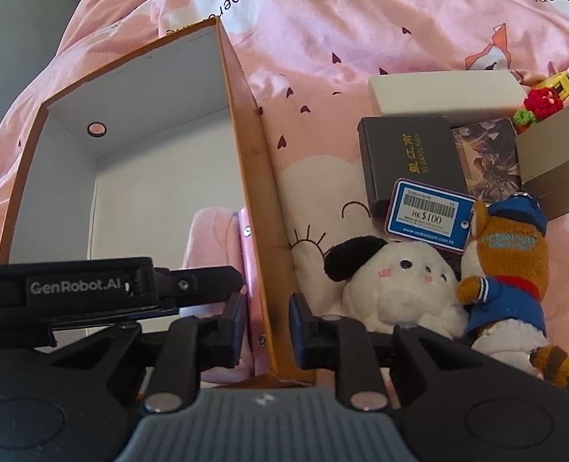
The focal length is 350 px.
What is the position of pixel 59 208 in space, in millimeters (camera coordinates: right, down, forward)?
(-229, -21, 303)

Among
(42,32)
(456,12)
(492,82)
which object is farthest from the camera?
(42,32)

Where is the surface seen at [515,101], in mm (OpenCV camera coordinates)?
(210, -113, 248)

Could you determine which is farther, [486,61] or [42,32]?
[42,32]

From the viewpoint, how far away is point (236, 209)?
314mm

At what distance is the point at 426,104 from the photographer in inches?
10.43

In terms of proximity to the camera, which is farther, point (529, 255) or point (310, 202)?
point (310, 202)

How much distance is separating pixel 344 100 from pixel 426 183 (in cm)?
13.6

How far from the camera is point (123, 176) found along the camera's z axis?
373mm

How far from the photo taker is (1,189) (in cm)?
32.7

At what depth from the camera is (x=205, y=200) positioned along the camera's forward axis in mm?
327

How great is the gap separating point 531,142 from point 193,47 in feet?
1.002

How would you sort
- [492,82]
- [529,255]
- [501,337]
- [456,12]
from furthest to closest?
[456,12]
[492,82]
[529,255]
[501,337]

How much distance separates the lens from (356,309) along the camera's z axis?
20.6cm

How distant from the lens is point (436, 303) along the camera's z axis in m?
0.185

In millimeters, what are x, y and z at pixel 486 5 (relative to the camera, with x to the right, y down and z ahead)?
(243, -261, 296)

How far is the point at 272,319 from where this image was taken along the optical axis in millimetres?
148

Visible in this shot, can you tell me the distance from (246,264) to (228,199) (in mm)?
131

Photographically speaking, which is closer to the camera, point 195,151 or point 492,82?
point 492,82

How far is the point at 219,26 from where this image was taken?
26.7 centimetres

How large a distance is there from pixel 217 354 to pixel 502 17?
0.432 metres

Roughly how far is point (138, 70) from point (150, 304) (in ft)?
0.880

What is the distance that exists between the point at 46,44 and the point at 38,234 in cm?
181.2
